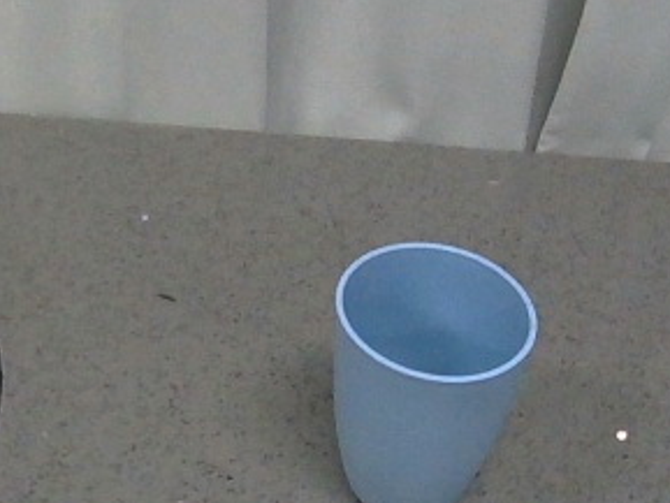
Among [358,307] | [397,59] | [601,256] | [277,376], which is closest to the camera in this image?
[358,307]

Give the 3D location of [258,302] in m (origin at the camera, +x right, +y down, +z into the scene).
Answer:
(-0.042, 0.027, 0.512)

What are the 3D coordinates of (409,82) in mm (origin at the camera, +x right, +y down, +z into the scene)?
(50, -115, 625)

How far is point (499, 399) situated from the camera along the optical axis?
35.2 cm

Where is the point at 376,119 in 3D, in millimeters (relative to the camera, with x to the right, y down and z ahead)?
(29, -93, 645)

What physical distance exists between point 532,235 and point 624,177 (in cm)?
10.6

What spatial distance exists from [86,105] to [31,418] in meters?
0.276

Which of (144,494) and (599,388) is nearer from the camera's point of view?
(144,494)

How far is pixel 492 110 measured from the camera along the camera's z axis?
0.635 metres

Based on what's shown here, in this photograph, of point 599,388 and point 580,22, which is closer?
point 599,388

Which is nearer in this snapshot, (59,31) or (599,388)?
(599,388)

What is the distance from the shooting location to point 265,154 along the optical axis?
0.631 meters

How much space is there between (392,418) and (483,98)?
0.329m

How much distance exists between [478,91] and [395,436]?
0.326 meters

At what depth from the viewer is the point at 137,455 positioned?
42.4 centimetres

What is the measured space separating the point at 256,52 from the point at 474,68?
0.476 feet

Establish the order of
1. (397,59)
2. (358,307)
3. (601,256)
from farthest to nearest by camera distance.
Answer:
1. (397,59)
2. (601,256)
3. (358,307)

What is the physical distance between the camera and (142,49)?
24.01 inches

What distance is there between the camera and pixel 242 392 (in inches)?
18.08

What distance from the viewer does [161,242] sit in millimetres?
546

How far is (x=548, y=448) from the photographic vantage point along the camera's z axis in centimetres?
45.1

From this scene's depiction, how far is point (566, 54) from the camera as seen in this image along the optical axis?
62.0 cm
